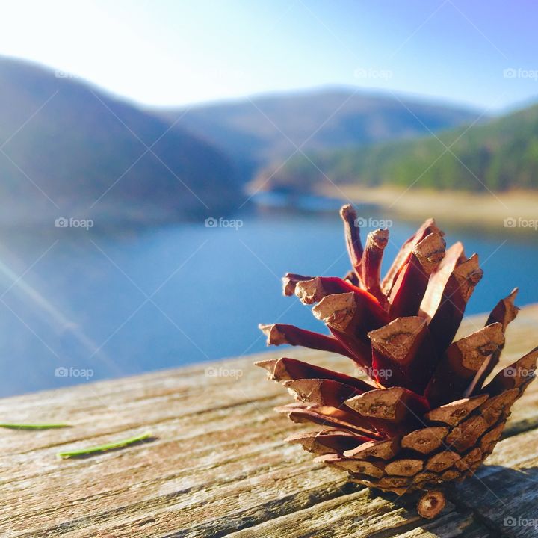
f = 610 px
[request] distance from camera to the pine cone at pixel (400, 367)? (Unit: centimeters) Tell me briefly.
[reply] About 10.1 centimeters.
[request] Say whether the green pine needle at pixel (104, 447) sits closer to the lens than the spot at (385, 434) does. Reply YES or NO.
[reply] NO
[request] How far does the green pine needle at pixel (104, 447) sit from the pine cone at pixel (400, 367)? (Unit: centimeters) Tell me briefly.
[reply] Best guess: 7.0 centimeters.
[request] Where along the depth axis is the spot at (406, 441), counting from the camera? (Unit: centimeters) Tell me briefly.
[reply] Maybe 9.7 centimeters.
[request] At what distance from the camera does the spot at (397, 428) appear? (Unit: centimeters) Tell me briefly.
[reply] Somewhere near 10.0 centimeters.
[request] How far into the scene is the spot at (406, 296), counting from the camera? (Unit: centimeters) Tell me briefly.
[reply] 10.4 centimeters or so.
